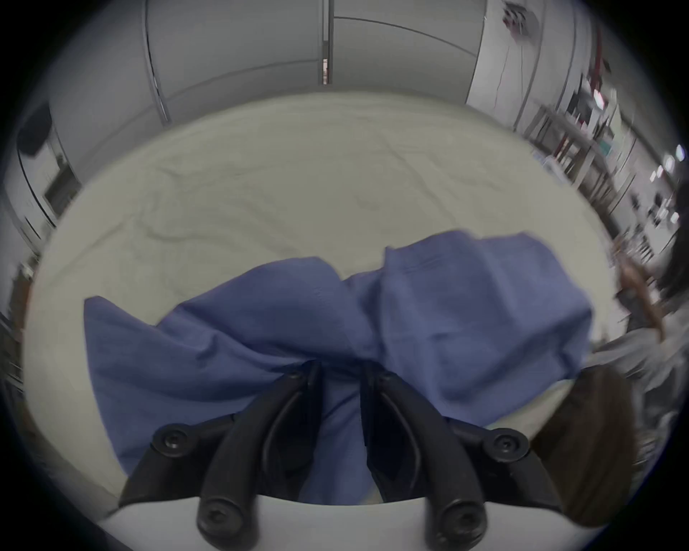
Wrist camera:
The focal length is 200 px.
Taking depth into account, pixel <332, 258> and pixel <188, 236> are 14.1 cm apart.
For pixel <266, 116> versus pixel <446, 183>, the deeper object is pixel <266, 116>.
The z-distance from the camera to pixel <332, 258> is 15.2 cm.
Checking pixel <397, 207> against pixel <331, 165>, the one with less depth is pixel <397, 207>.
The distance from the camera to pixel <188, 236> is 15.4 cm.
